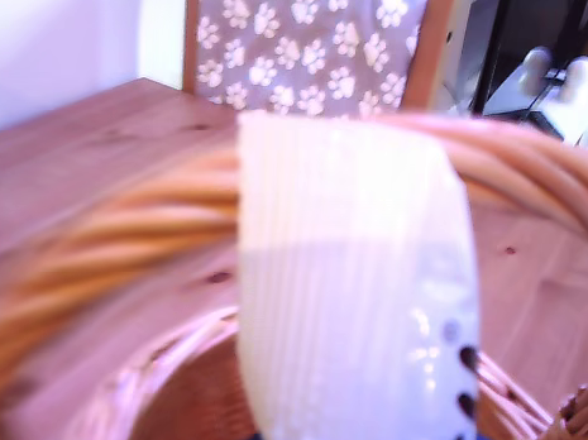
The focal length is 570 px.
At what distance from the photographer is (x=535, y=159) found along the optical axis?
0.087m

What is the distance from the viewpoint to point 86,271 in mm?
94

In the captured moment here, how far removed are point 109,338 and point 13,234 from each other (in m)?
0.157

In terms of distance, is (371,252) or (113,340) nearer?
(371,252)

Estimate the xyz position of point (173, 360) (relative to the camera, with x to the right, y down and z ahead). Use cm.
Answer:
(-4.8, 5.7, 23.2)

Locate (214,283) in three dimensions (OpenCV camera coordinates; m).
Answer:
(-0.062, 0.050, 0.450)

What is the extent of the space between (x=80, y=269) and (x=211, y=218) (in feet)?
0.075

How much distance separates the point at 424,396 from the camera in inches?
2.80

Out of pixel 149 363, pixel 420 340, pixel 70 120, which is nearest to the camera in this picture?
pixel 420 340

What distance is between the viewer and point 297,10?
63.6 cm

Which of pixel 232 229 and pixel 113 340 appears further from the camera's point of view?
pixel 113 340

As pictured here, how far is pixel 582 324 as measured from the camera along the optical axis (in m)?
0.419

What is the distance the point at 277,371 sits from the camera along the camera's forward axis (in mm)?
74

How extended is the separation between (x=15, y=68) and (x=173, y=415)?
523mm

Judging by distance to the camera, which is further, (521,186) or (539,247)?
(539,247)

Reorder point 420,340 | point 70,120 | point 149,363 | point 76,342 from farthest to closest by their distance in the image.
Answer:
point 70,120 → point 76,342 → point 149,363 → point 420,340

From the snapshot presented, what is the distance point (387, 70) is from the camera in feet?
1.935

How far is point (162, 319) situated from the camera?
41.7cm

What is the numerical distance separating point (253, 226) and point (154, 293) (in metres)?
0.382

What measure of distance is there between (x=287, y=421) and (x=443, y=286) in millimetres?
27

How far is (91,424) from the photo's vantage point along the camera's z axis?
213mm

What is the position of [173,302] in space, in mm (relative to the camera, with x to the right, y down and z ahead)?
(-89, 62, 431)

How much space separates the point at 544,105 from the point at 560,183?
165.8 cm
